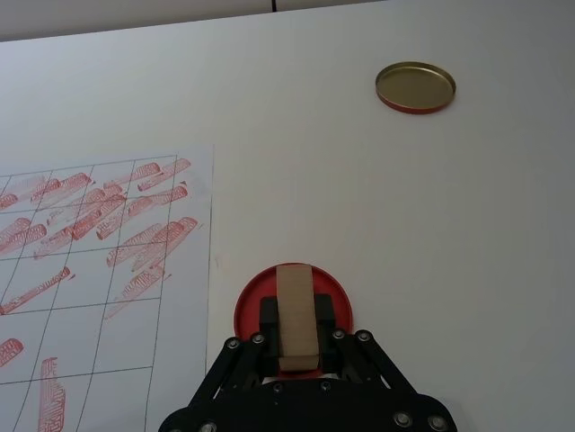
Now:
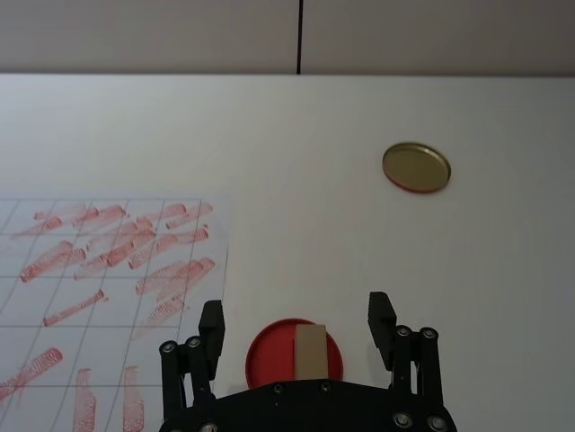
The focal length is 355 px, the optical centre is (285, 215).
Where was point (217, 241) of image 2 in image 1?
[198, 198]
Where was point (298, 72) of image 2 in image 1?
[274, 9]
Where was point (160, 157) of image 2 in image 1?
[126, 117]
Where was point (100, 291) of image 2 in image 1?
[65, 268]
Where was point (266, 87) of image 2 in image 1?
[240, 29]
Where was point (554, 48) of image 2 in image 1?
out of view
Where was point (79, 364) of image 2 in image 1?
[43, 353]
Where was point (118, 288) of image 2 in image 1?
[85, 262]
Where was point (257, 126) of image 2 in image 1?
[234, 70]
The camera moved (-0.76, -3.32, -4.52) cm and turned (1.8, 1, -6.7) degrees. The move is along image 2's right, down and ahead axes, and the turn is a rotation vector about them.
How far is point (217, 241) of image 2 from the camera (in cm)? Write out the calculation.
In image 1: (198, 198)
Lens distortion: small
Corrected for the turn = (198, 198) rotated by (-1.8, -1, 6.7) degrees = (193, 199)
Shift in y = 199 − 241 = -42 px
Pixels from centre = 199 − 215 = -16 px
Depth = (focal length × move down − pixels from centre × move ahead) ÷ shift = (355 × (-3.32) − (-16) × (-4.52)) ÷ (-42) = (-1178.6 − 72.32) ÷ (-42) = -1250.92 ÷ (-42) = 29.8 cm
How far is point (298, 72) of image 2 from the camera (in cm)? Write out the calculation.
In image 1: (274, 9)
Lens distortion: small
Corrected for the turn = (274, 9) rotated by (-1.8, -1, 6.7) degrees = (291, 23)
Shift in y = 23 − 72 = -49 px
Pixels from centre = 23 − 215 = -192 px
Depth = (focal length × move down − pixels from centre × move ahead) ÷ shift = (355 × (-3.32) − (-192) × (-4.52)) ÷ (-49) = (-1178.6 − 867.84) ÷ (-49) = -2046.44 ÷ (-49) = 41.8 cm
